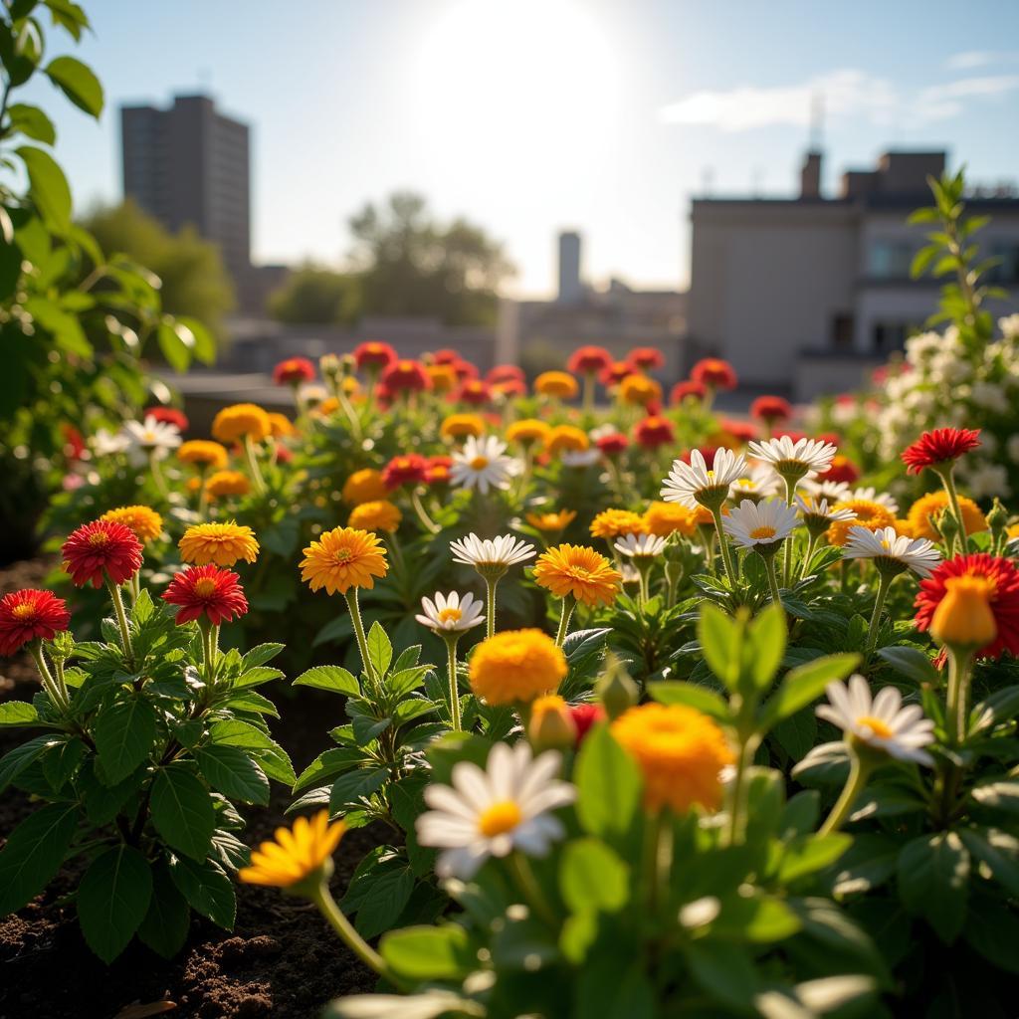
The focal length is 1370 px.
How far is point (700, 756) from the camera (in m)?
0.57
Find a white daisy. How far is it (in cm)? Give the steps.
Location: (495, 809)
Endpoints: (421, 844), (559, 766)
Apparent span = sqrt((559 - 421)**2 + (844 - 766)**2) = 159 px
Physical span ~ 6.6 cm
Depth = focal length * physical span / apparent span = 1370 * 6.6 / 159 = 56.9 cm
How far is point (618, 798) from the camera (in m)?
0.57
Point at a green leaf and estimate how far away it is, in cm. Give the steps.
Location: (113, 900)
Endpoints: (100, 958), (127, 846)
Apparent span = sqrt((127 - 100)**2 + (958 - 846)**2) = 115 px
Physical span ~ 7.0 cm
Depth = focal length * physical span / apparent span = 1370 * 7.0 / 115 = 83.4 cm
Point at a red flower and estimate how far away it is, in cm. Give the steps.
Location: (207, 594)
Endpoints: (164, 591), (247, 599)
Apparent span = sqrt((247 - 164)**2 + (599 - 591)**2) = 83 px
Physical span ~ 4.8 cm
Depth = focal length * physical span / apparent span = 1370 * 4.8 / 83 = 79.2 cm
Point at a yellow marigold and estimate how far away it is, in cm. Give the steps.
Location: (676, 755)
Endpoints: (631, 709), (720, 805)
Apparent span = sqrt((720 - 631)**2 + (805 - 709)**2) = 131 px
Physical span ~ 5.5 cm
Depth = focal length * physical span / apparent span = 1370 * 5.5 / 131 = 57.5 cm
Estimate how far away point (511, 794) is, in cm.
57.4
